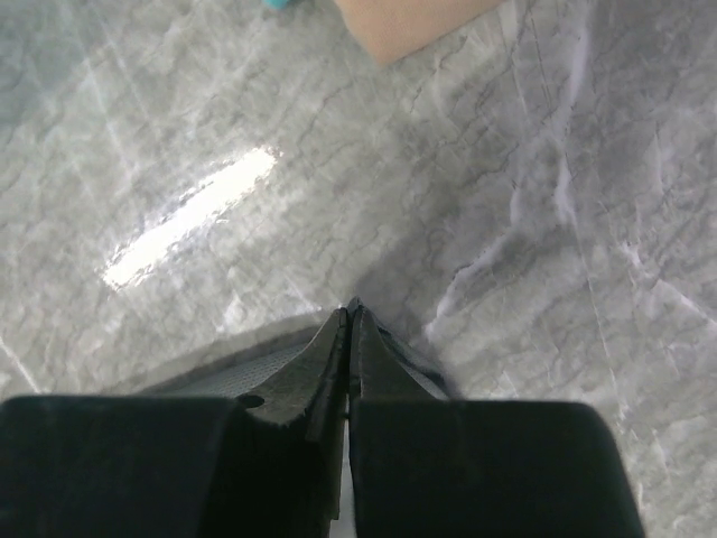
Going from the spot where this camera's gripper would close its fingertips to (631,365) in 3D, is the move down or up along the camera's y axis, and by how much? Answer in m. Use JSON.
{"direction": "down", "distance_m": 0.019}

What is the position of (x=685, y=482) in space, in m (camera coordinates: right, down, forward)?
(0.135, 0.092, 0.185)

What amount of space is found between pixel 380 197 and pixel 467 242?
34mm

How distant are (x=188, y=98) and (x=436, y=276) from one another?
3.92 inches

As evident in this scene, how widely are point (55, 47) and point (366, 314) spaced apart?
0.126 metres

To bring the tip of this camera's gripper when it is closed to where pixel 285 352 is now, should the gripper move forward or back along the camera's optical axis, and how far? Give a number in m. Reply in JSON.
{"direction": "forward", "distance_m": 0.019}

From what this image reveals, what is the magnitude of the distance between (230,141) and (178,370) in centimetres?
9.3

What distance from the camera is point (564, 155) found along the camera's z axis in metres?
0.139

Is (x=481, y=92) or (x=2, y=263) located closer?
(x=481, y=92)

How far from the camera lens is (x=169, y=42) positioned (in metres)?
0.132

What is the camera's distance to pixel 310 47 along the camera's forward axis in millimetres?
131

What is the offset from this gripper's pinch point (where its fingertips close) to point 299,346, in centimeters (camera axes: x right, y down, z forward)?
(-2.0, 1.2, 1.8)

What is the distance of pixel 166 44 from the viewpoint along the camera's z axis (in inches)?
5.19

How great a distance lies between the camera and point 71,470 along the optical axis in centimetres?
3.1

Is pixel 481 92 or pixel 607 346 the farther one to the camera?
pixel 607 346

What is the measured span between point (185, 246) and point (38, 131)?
0.058 m

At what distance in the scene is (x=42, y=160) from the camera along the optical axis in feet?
0.479

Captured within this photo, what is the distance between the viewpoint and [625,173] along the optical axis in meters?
0.140

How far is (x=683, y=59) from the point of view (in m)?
0.128

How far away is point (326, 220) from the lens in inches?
5.89

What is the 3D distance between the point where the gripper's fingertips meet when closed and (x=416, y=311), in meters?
0.026

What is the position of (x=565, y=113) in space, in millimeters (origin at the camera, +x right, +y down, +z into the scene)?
(61, -47, 135)

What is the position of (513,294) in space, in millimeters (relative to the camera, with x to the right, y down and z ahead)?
(52, 10, 157)

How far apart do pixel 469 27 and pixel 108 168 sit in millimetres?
124

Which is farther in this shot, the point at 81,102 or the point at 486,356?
the point at 486,356
